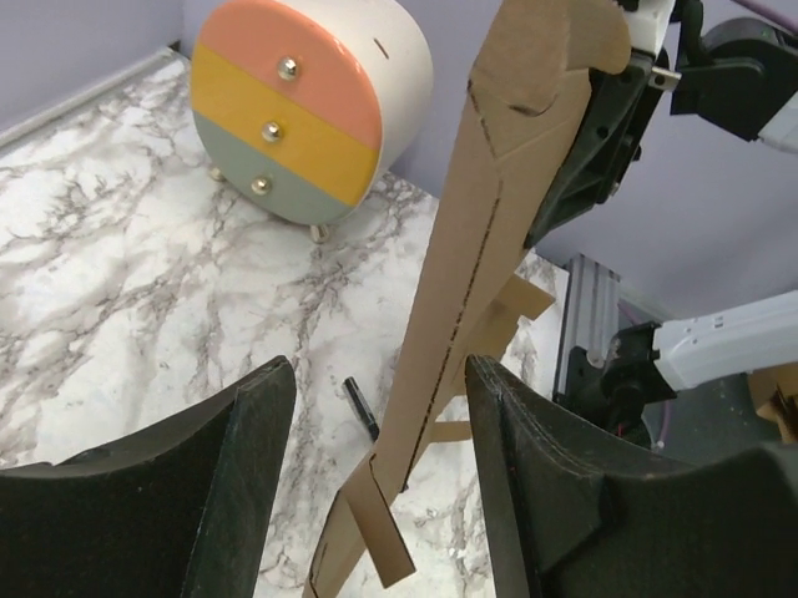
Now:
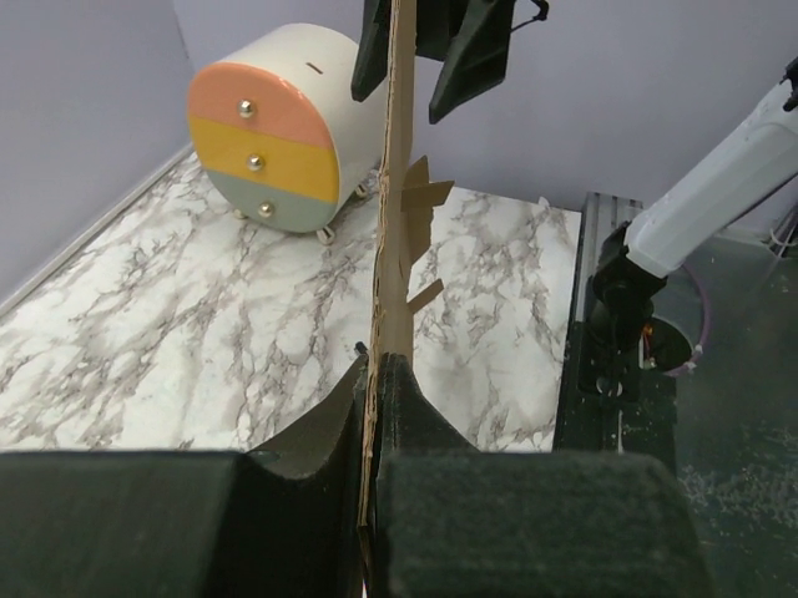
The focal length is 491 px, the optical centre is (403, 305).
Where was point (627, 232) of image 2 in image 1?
[656, 335]
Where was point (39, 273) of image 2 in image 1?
out of view
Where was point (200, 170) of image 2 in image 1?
[167, 97]
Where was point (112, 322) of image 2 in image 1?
[30, 282]
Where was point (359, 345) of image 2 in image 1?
[349, 381]
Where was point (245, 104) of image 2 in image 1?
[289, 63]
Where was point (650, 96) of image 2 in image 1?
[673, 188]
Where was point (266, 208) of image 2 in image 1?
[262, 184]
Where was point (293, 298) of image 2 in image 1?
[275, 302]
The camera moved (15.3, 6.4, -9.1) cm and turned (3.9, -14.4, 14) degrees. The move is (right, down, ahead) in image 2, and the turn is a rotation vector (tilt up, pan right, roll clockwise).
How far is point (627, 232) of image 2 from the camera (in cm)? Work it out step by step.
In image 1: (656, 335)
Lens distortion: small
Corrected for the turn = (656, 335) rotated by (-3.9, 14.4, -14) degrees = (844, 286)
Disparity in x = 844 - 627 = 217 px
Pixels from centre = 844 - 403 = 441 px
Depth = (focal length * move right - pixels from centre * move ahead) / disparity = (491 * 15.3 - 441 * (-9.1)) / 217 = (7512.3 - (-4013.1)) / 217 = 11525.4 / 217 = 53.1 cm
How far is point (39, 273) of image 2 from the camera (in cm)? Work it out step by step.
In image 1: out of view, so can't triangulate
Depth by eye ~ 68.5 cm
